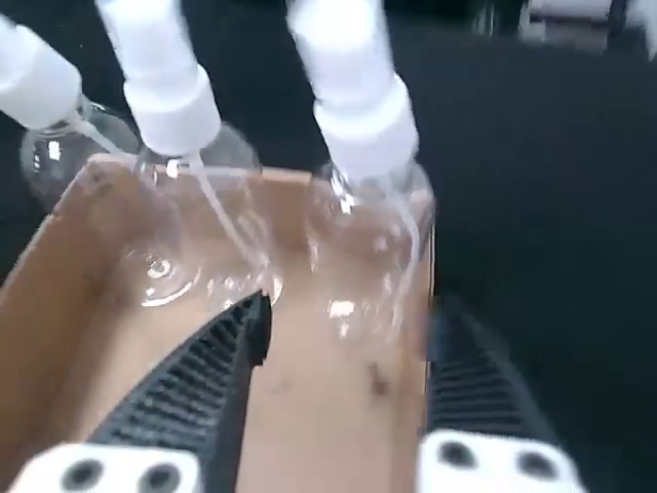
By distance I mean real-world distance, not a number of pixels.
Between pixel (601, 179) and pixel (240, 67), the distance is 228mm.
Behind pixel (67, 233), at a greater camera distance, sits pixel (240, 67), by 112mm.
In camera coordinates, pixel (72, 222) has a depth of 196mm.
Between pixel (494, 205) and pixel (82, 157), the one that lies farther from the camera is pixel (494, 205).
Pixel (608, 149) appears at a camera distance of 265mm.
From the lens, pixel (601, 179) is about 254mm away.
